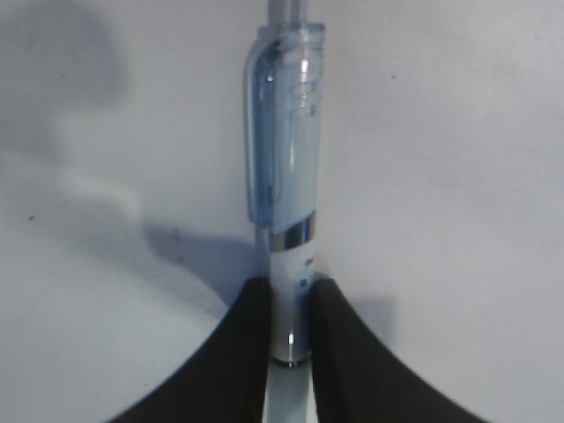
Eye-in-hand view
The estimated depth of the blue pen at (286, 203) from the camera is 0.10 m.
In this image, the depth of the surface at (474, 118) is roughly 0.11 m.
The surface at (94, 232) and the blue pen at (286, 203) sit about 0.05 m from each other.
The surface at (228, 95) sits 0.10 m from the camera.
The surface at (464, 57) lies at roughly 0.10 m from the camera.
